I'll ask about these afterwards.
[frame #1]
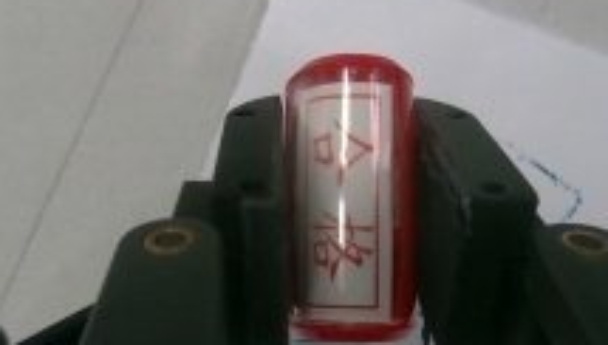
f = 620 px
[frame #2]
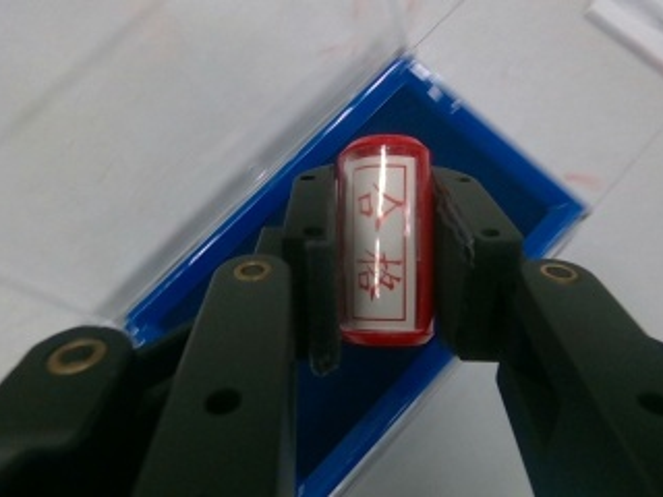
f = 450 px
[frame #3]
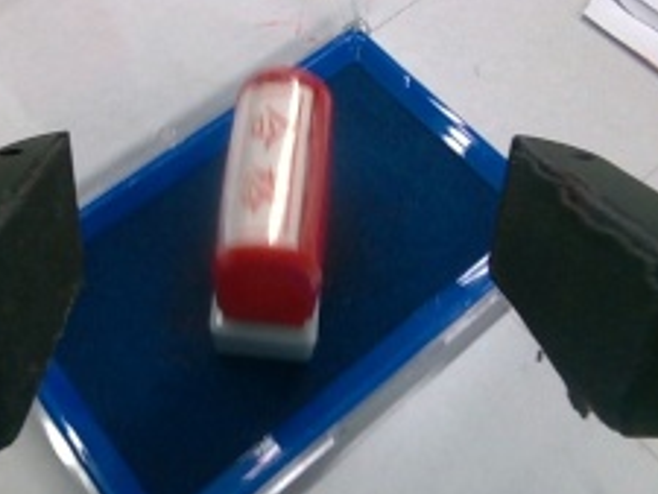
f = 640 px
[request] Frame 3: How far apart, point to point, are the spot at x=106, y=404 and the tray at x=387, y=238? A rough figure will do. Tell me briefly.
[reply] About 81 millimeters apart.
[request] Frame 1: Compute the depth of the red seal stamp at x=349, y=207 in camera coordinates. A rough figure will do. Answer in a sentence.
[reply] It's about 101 millimeters away.
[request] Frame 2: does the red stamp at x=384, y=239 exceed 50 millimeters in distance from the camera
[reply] Yes.
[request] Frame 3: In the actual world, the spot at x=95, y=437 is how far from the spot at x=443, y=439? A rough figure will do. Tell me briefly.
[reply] approx 84 millimeters
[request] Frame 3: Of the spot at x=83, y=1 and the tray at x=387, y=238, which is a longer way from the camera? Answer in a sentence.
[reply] It's the spot at x=83, y=1.
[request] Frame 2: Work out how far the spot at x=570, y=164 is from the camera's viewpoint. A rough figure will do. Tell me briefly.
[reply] Roughly 164 millimeters.
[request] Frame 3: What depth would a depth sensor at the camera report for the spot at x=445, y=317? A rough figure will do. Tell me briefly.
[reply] Roughly 160 millimeters.
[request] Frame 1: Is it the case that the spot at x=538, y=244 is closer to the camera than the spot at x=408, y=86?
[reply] Yes.
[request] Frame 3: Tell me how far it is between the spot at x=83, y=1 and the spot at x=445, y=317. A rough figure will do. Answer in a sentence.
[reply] They're about 158 millimeters apart.
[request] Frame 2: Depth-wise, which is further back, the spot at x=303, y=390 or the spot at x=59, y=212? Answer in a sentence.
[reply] That would be the spot at x=59, y=212.
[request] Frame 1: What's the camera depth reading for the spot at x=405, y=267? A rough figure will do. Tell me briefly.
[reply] Roughly 101 millimeters.
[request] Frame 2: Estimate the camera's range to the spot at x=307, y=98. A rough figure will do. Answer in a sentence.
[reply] I'd say 174 millimeters.
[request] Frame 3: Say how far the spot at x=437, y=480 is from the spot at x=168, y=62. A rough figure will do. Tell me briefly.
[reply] Around 146 millimeters.
